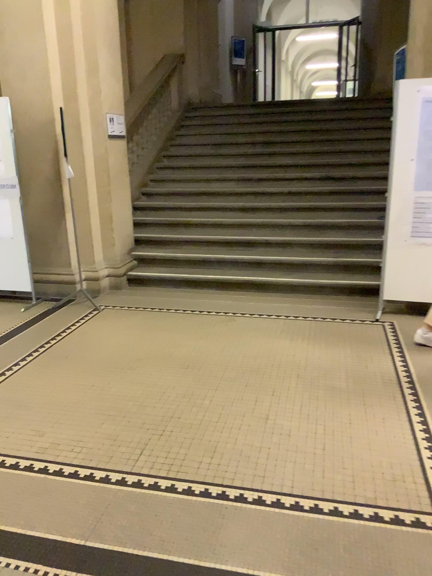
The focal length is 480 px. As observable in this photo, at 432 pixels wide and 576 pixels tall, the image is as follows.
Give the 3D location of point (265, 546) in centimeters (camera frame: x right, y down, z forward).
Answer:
(19, 100, 181)

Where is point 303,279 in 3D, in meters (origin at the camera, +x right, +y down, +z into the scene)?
(0.92, -0.03, 4.97)

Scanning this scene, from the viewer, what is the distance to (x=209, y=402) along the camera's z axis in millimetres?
2850

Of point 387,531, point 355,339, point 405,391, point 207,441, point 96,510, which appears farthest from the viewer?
point 355,339

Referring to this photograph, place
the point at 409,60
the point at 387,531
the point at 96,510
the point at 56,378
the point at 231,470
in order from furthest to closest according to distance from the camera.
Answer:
the point at 409,60
the point at 56,378
the point at 231,470
the point at 96,510
the point at 387,531

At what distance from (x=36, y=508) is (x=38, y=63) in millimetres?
3953

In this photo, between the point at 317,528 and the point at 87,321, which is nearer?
the point at 317,528

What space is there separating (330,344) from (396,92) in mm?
2112

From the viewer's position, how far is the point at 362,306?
14.6 feet

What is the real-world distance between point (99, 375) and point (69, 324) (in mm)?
1107

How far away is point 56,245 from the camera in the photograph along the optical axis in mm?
4910

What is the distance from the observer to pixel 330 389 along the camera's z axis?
2975 millimetres

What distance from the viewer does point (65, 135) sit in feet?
15.5

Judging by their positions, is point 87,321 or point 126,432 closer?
point 126,432

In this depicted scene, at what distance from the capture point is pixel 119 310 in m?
4.51

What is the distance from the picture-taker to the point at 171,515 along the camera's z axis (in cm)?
198

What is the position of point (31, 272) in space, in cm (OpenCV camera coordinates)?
(-187, -10, 489)

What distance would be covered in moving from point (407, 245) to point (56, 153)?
3.35 meters

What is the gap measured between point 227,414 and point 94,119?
3515 millimetres

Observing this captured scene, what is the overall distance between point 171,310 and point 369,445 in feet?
8.08

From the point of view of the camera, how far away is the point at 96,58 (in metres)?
4.88

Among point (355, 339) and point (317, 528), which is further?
point (355, 339)

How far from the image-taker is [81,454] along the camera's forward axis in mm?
2383
